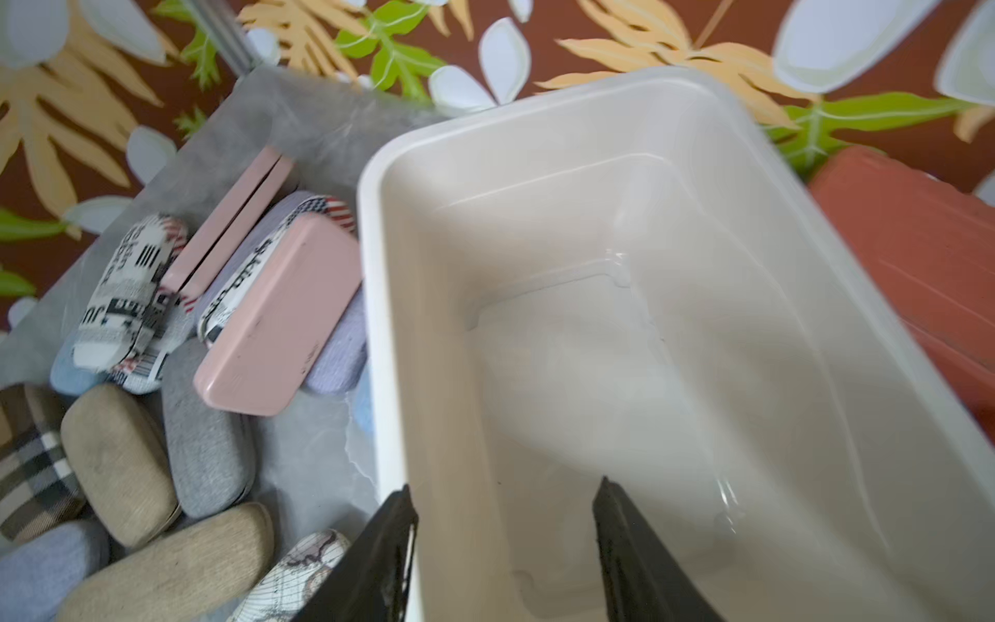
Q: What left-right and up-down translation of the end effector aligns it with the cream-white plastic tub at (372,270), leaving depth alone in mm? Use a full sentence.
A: The horizontal and vertical correction to target the cream-white plastic tub at (372,270) is 67 mm to the left and 23 mm up.
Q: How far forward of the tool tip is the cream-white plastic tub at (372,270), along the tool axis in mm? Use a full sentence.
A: For the fingertips to be even with the cream-white plastic tub at (372,270), the arm must advance 112 mm.
